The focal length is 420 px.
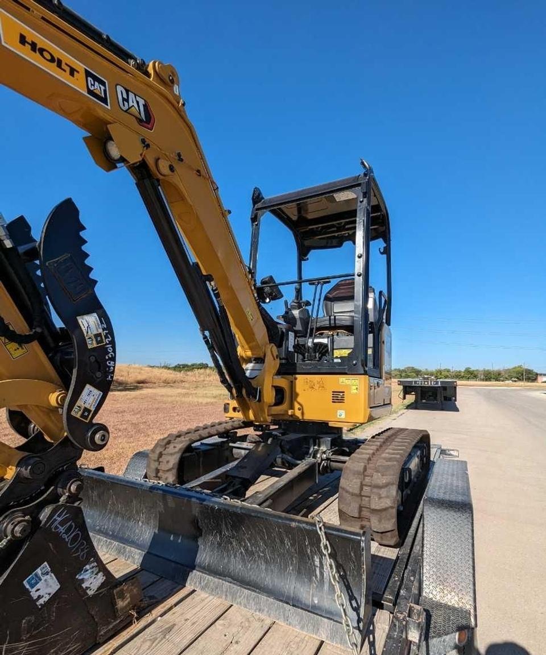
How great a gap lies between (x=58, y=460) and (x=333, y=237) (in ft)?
16.6

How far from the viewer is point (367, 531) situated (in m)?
2.10

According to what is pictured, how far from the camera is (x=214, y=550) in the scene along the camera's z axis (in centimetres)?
257

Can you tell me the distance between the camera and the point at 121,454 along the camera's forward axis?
8.23m

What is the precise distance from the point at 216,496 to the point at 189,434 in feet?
5.76

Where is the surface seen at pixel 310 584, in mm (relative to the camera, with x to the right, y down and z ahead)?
(200, 1361, 2229)

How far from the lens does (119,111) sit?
100.0 inches

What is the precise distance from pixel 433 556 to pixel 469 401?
83.7 feet

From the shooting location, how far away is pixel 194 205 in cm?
325

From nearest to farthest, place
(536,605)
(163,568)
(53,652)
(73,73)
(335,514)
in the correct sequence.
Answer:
(53,652)
(73,73)
(163,568)
(536,605)
(335,514)

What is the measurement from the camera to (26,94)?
2160 mm

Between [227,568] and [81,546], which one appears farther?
[227,568]

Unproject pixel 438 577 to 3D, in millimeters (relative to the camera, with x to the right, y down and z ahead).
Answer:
(905, 1372, 2303)

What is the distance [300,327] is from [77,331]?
138 inches

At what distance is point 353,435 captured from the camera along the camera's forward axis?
10.2 metres

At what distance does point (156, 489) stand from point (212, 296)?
5.07 ft

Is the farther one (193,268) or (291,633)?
(193,268)

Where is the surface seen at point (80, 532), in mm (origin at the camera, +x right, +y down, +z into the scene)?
(-921, 981, 2012)

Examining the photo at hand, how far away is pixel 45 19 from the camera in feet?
7.02

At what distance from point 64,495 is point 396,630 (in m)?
1.68

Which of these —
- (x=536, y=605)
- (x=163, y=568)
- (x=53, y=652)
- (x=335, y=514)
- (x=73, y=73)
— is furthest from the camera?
(x=335, y=514)

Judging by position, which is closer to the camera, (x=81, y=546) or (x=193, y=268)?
(x=81, y=546)

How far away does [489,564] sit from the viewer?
397 cm
